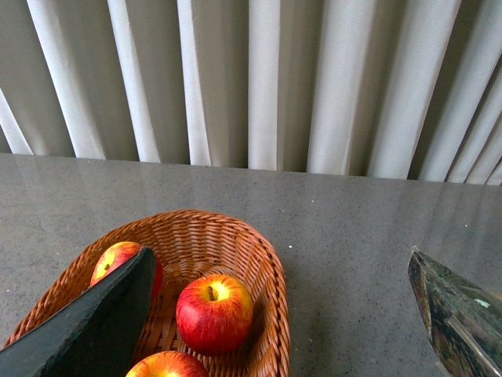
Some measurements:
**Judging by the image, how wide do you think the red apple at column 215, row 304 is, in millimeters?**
Roughly 70 millimeters.

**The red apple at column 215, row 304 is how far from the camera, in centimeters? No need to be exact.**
Roughly 28 centimeters.

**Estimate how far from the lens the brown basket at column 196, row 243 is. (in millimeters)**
Depth: 430 millimeters.

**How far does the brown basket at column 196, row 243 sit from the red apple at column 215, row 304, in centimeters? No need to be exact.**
Looks like 16 centimeters.

